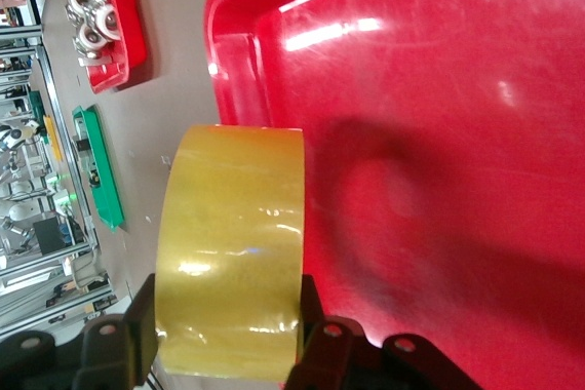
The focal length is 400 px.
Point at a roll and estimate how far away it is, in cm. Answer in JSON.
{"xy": [230, 237], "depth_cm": 13.8}
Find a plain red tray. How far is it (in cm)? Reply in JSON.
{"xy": [407, 32], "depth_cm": 17.1}
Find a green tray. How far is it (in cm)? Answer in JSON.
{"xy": [105, 191], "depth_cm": 100.3}
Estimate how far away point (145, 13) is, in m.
0.469
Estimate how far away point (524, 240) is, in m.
0.150
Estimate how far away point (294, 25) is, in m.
0.237
